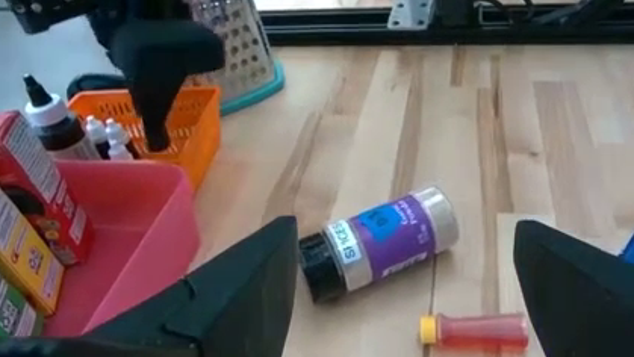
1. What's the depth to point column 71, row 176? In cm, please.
40.7 cm
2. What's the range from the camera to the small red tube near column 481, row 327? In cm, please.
29.6 cm
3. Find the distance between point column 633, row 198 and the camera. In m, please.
0.363 m
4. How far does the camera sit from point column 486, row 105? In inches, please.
18.9 in
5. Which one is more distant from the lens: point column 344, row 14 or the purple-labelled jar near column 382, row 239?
point column 344, row 14
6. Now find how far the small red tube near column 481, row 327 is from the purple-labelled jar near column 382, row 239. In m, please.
0.082 m
